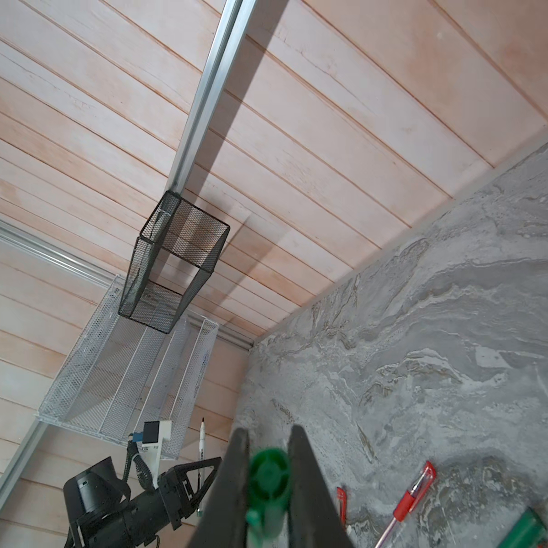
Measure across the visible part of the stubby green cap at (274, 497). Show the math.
Actual size ≈ 1.0 cm
Edge pixels: (247, 496), (290, 499)
Size in pixels = sqrt((290 - 247)^2 + (499 - 496)^2) = 43 px
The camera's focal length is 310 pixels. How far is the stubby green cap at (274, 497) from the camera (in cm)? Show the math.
Distance = focal length * actual size / size in pixels = 310 * 1.0 / 43 = 7.2 cm
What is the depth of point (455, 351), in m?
0.350
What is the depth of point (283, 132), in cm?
48.4
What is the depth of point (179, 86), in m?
0.470
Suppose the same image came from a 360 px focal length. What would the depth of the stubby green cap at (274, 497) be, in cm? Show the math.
Distance = focal length * actual size / size in pixels = 360 * 1.0 / 43 = 8.4 cm
